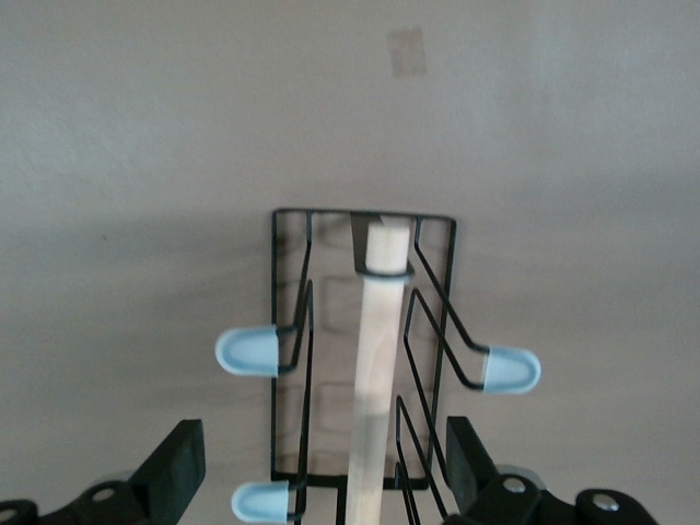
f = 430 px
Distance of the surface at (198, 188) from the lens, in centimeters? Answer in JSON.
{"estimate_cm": 30}
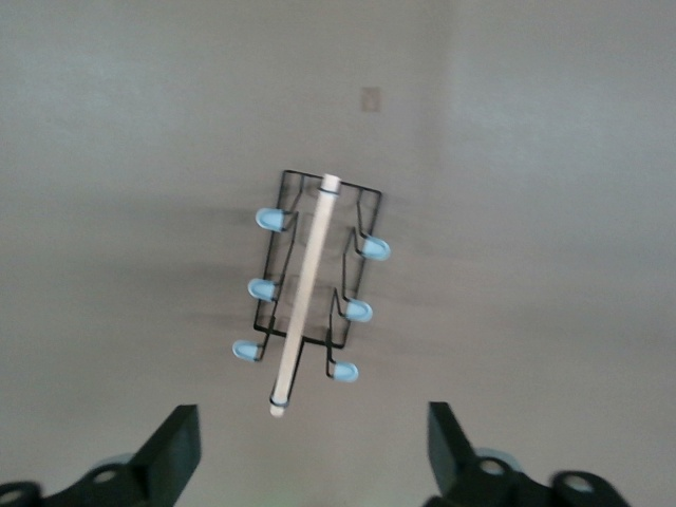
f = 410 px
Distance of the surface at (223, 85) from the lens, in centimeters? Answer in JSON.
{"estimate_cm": 51}
